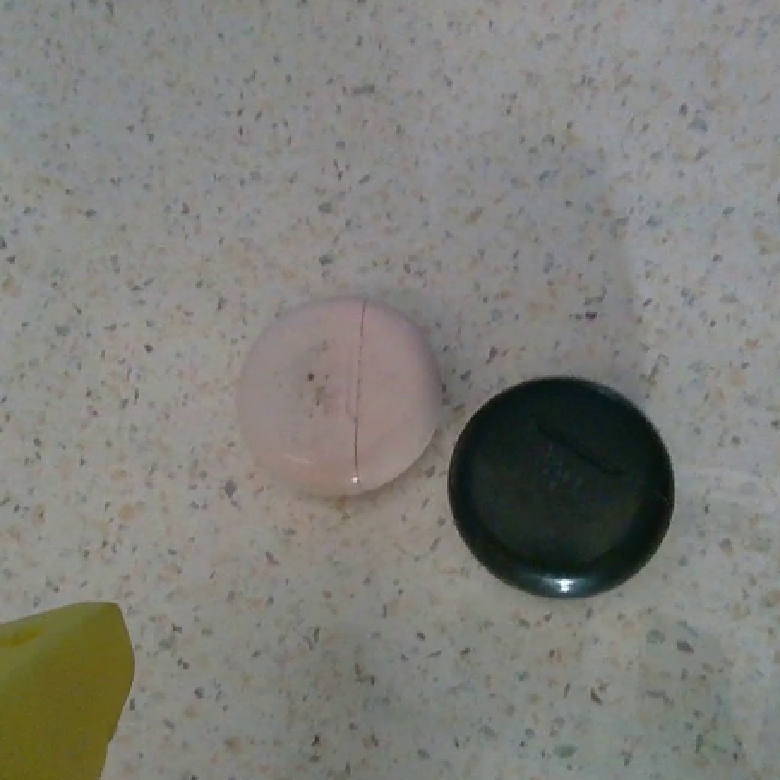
**Question:** Which way does the glossy black disc seen at (x=563, y=486) need to move, left or right, to be horizontally centred in the photo?
**Answer:** Left

**Question:** Is the pink disc seen at (x=340, y=396) too wide relative to a 2.1 centimeters gripper opening? True or false?
**Answer:** True

**Question:** Which way across the photo must the pink disc seen at (x=340, y=396) be dragged so that it reaches the glossy black disc seen at (x=563, y=486)? Answer right or left.
**Answer:** Right

**Question:** Is the glossy black disc seen at (x=563, y=486) over 2 centimeters across? True or false?
**Answer:** True

